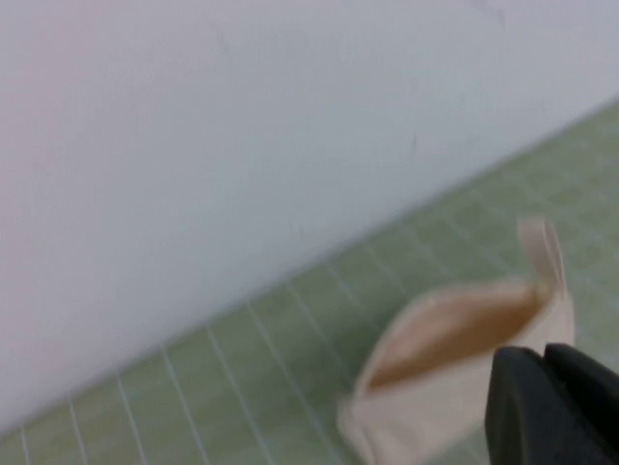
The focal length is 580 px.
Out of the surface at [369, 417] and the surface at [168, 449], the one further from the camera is the surface at [168, 449].
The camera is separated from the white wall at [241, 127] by 0.501 m.
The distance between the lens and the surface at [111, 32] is 0.408 m.
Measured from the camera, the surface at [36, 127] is 0.419 m away.
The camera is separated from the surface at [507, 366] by 0.102 m.
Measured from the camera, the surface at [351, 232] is 0.654 m away.
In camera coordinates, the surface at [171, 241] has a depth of 0.539 m.
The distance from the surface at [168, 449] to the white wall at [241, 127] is 0.298 m.
